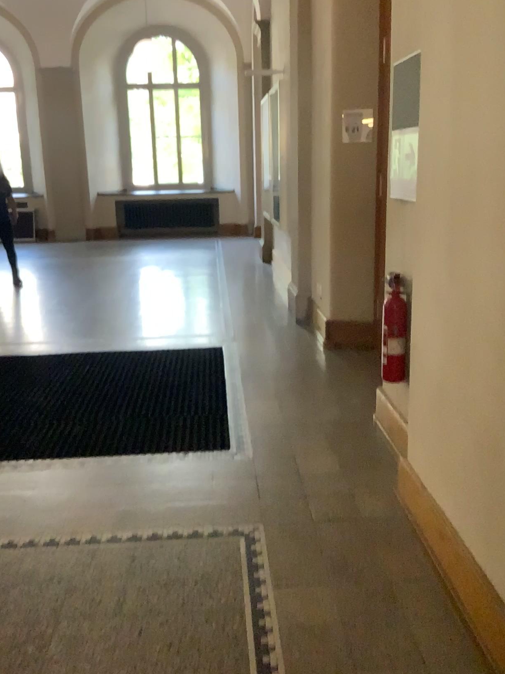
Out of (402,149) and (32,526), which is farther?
(402,149)

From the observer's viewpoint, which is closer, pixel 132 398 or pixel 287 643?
pixel 287 643

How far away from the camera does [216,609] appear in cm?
217

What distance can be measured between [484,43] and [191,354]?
332 cm

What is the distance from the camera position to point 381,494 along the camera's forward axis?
9.43ft

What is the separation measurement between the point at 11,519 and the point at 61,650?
2.80 ft

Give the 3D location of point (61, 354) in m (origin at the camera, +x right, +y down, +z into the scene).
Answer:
(-1.40, 0.13, 4.87)

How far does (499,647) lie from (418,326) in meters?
1.21

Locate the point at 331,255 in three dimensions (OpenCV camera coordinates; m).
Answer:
(0.58, -0.60, 4.84)

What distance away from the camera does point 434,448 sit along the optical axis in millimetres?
2420

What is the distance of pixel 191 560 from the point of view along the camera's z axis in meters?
2.44

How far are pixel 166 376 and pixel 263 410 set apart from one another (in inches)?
34.4

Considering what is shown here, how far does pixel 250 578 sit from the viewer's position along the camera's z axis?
91.6 inches

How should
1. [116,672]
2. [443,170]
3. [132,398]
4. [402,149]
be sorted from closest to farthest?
1. [116,672]
2. [443,170]
3. [402,149]
4. [132,398]

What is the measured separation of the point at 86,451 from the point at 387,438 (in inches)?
59.3

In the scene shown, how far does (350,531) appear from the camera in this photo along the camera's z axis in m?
2.59

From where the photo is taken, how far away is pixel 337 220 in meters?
4.83

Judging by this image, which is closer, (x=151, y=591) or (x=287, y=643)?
(x=287, y=643)

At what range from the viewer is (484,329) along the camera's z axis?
6.25ft

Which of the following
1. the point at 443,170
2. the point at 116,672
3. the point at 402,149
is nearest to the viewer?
the point at 116,672

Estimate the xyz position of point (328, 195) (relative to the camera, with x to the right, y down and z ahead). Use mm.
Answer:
(545, -1013, 4758)

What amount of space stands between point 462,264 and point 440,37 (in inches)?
31.0

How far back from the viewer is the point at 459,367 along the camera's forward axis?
212 centimetres
